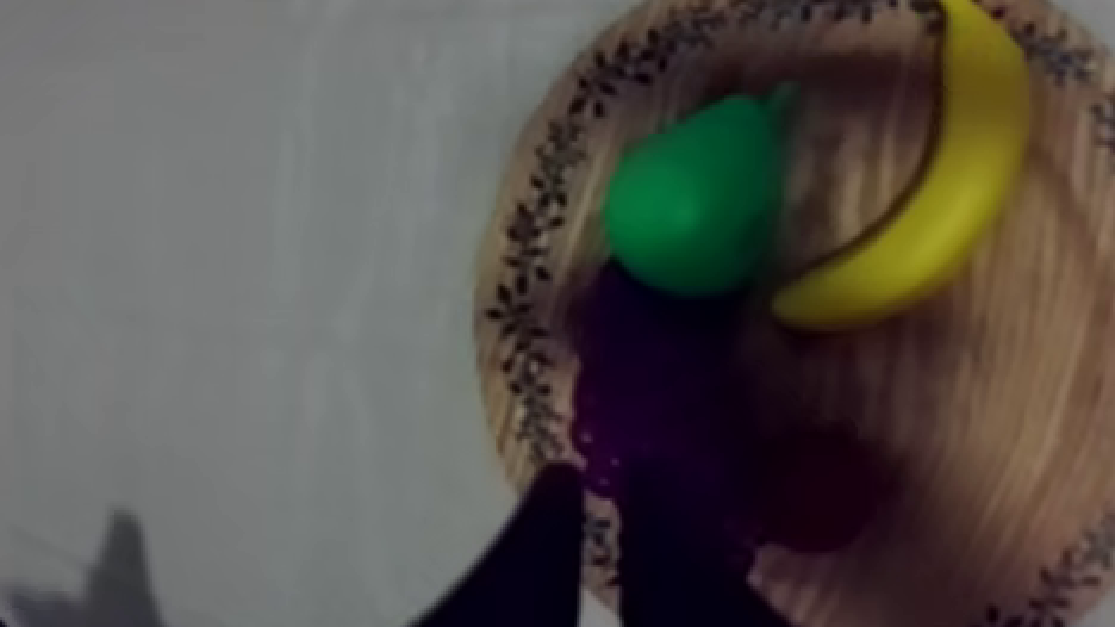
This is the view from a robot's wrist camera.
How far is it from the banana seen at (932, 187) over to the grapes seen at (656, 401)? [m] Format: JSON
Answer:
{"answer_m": 0.128}
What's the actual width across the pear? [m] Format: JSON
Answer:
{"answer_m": 0.065}
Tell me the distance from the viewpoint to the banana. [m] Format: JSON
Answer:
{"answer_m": 0.322}
